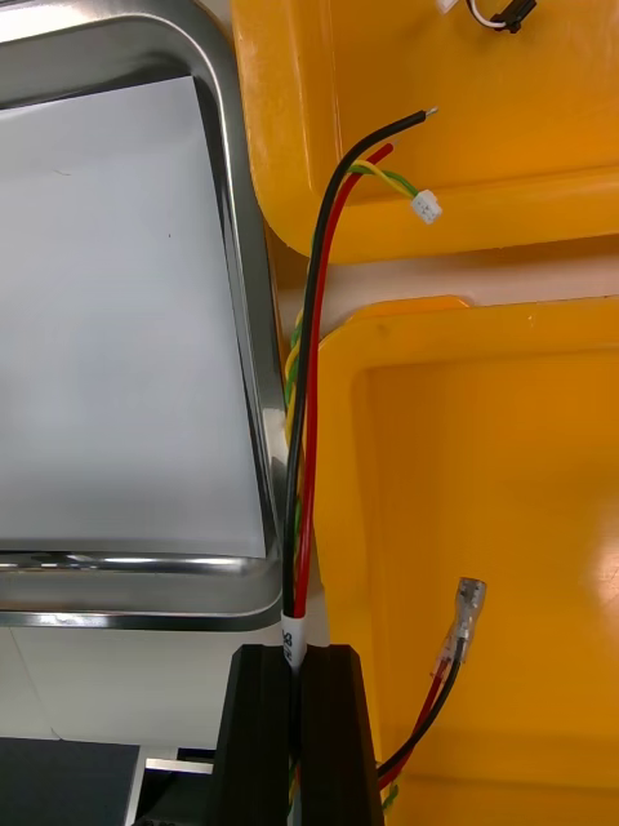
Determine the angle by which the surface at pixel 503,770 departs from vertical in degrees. about 87 deg
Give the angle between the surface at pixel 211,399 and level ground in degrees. about 0 deg
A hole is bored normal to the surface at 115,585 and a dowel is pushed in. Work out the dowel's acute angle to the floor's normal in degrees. about 71 deg
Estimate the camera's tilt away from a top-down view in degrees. about 22 deg
